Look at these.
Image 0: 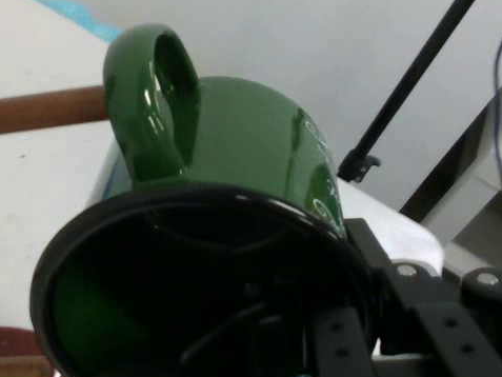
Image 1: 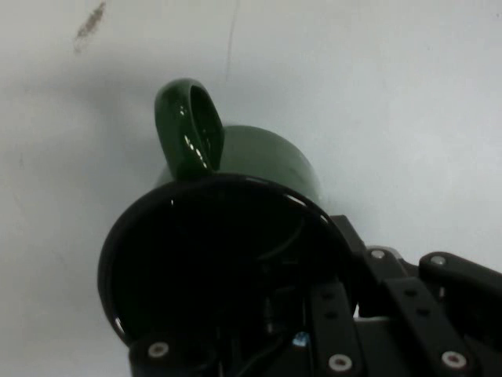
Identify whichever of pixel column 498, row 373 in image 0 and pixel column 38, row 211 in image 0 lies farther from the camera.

pixel column 38, row 211 in image 0

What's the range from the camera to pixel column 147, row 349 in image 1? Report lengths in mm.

109 mm

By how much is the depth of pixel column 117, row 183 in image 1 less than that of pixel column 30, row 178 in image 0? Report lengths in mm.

251 mm

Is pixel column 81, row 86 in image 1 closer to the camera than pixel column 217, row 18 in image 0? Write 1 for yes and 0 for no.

1

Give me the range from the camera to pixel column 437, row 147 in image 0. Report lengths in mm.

1126 mm

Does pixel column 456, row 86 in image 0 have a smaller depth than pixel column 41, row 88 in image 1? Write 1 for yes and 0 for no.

0

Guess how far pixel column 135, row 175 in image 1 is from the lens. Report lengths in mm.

243 mm

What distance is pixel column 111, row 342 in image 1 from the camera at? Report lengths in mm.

256 mm

